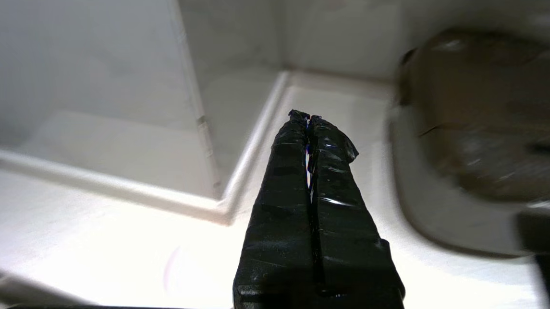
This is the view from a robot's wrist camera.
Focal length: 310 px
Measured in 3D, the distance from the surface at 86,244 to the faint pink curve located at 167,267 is 5.4 inches.
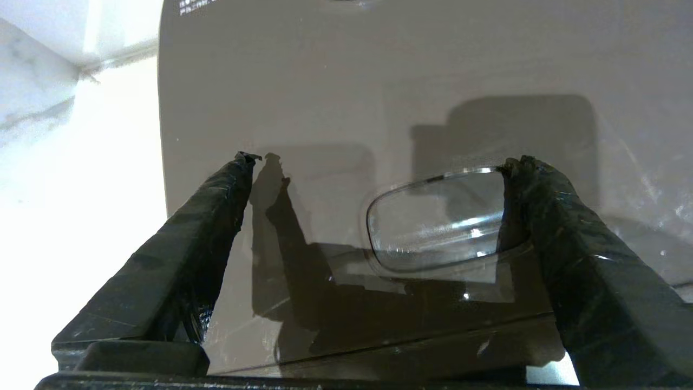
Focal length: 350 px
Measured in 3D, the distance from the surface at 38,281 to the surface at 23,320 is 1.3 inches.
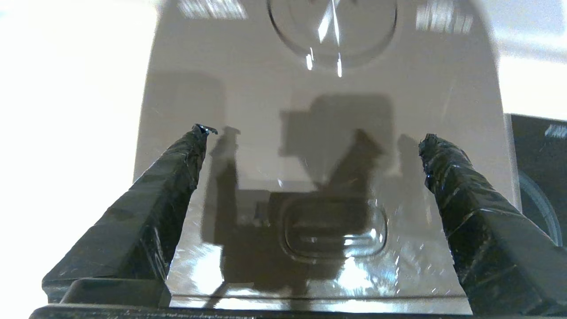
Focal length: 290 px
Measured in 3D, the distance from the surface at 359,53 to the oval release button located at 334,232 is 4.7 inches.
